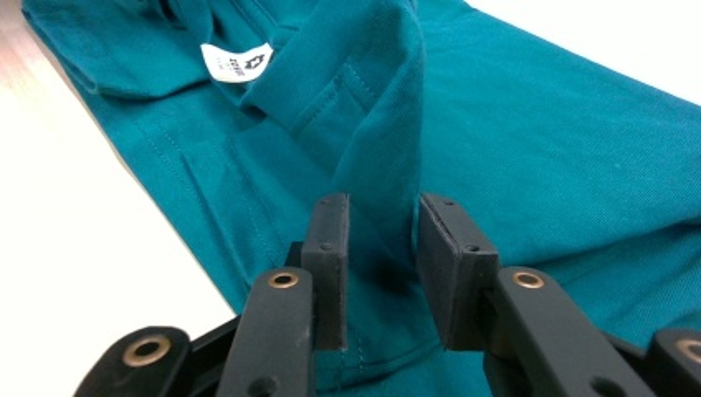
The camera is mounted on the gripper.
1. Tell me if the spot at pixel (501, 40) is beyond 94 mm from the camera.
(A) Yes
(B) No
A
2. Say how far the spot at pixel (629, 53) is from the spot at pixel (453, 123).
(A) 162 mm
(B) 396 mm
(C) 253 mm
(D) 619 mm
A
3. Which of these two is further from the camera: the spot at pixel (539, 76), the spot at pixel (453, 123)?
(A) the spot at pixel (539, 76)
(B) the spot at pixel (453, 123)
A
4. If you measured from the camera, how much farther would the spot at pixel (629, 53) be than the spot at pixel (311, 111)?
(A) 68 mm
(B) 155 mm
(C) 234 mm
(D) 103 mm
D
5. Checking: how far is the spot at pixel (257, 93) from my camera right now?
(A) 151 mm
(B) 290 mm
A
